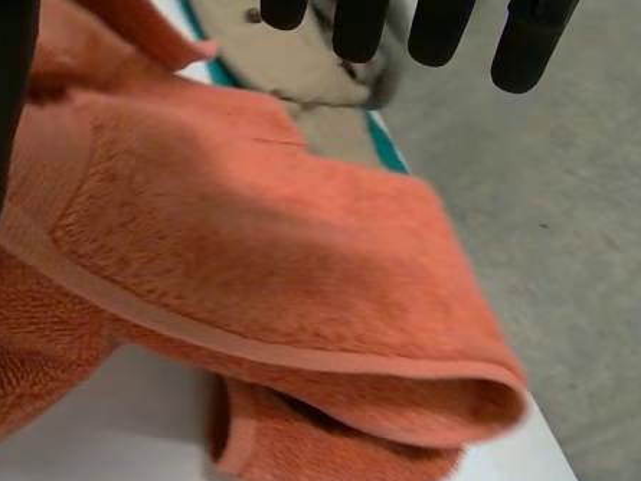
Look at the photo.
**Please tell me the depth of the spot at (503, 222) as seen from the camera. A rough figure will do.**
67 cm.

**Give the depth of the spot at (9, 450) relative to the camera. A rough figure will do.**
16 cm.

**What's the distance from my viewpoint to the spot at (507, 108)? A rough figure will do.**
72 cm.

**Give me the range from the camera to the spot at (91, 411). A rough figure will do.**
19 cm.

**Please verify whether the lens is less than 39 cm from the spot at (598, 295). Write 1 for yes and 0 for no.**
0

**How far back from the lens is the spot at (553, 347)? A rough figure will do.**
59 cm.

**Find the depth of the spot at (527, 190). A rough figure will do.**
67 cm.

